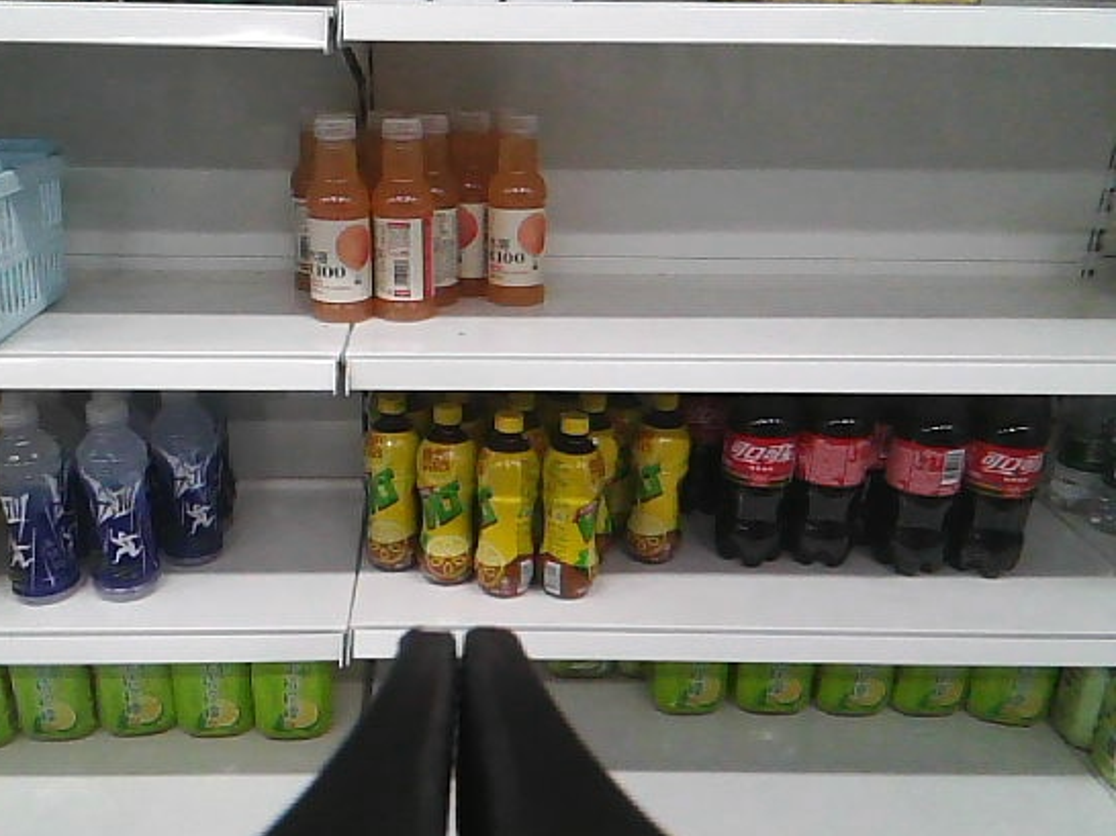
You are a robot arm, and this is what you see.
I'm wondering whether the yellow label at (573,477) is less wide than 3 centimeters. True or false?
False.
